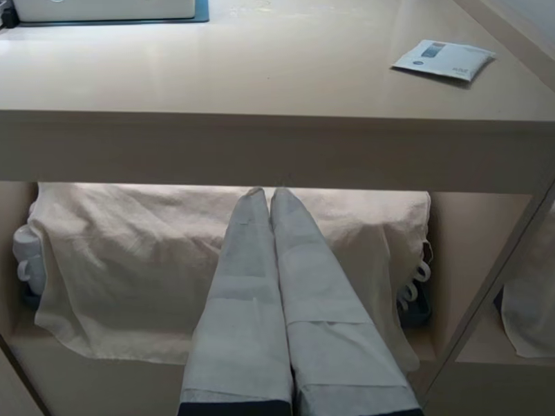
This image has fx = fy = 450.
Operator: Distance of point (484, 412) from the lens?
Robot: 990mm
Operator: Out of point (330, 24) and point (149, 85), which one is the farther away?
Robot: point (330, 24)
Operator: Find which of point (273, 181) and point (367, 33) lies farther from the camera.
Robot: point (367, 33)
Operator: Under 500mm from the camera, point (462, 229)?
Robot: nope
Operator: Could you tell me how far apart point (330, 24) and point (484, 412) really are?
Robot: 849mm
